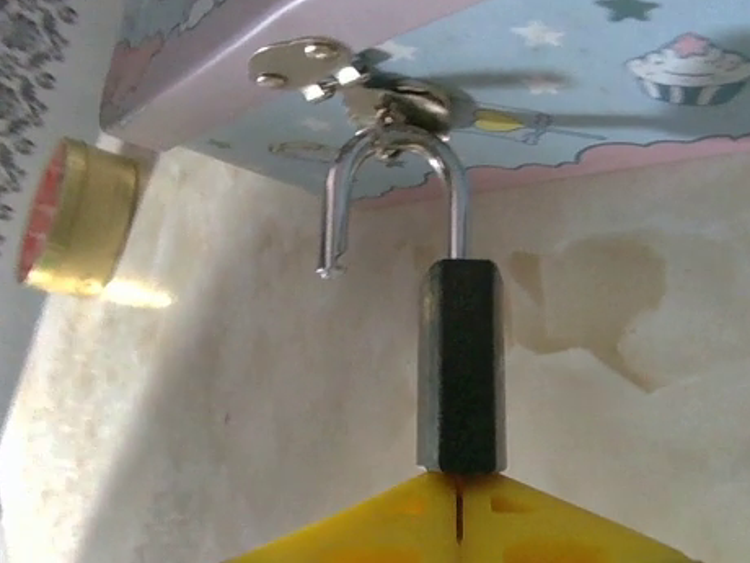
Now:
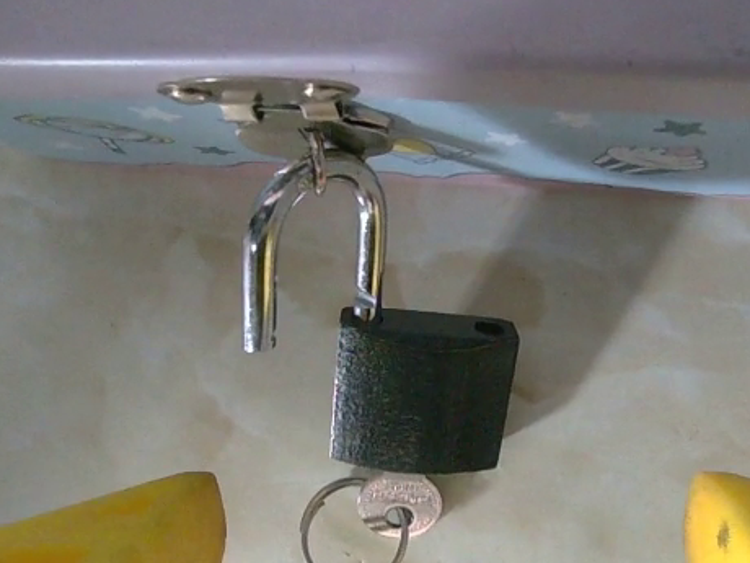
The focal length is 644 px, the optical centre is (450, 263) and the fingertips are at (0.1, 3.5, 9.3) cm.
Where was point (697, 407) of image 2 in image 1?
out of view
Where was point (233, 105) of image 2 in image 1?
[307, 87]
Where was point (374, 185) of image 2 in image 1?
[443, 154]
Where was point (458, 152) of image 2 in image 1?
[537, 118]
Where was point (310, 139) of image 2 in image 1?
[377, 113]
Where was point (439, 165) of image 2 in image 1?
[550, 143]
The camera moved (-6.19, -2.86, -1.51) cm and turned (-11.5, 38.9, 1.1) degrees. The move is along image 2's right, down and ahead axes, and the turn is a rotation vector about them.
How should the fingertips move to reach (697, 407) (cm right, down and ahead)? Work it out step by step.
Match in image 1: out of view, so can't triangulate
Depth ≈ 12.4 cm
Right of the camera = (x - centre x) · depth / focal length = (697 - 450) · 12.4 / 644 = 4.8 cm
Down from the camera = (y - centre y) · depth / focal length = (407 - 263) · 12.4 / 644 = 2.8 cm
Offset = (right, down, depth) - fingertips = (4.8, 2.8, 12.4) - (0.1, 3.5, 9.3) = (4.7, -0.7, 3.1) cm
Between the fingers? no
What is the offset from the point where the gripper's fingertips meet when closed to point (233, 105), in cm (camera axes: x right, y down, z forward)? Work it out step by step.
Match in image 1: (307, 87)
Lens distortion: small
With the camera's turn undone = (307, 87) rotated by (11.5, -38.9, -1.1) degrees = (-438, -221)
Shift in x = -438 - 233 = -671 px
Pixels from centre = -438 - 450 = -888 px
Depth = (focal length · move right - pixels from centre · move ahead) / shift = (644 · (-6.19) - (-888) · (-1.51)) / (-671) = (-3986.36 - 1340.88) / (-671) = -5327.24 / (-671) = 7.9 cm
Right of the camera = (x - centre x) · depth / focal length = (233 - 450) · 7.9 / 644 = -2.7 cm
Down from the camera = (y - centre y) · depth / focal length = (105 - 263) · 7.9 / 644 = -1.9 cm
Offset = (right, down, depth) - fingertips = (-2.7, -1.9, 7.9) - (0.1, 3.5, 9.3) = (-2.8, -5.4, -1.4) cm
Between the fingers? no
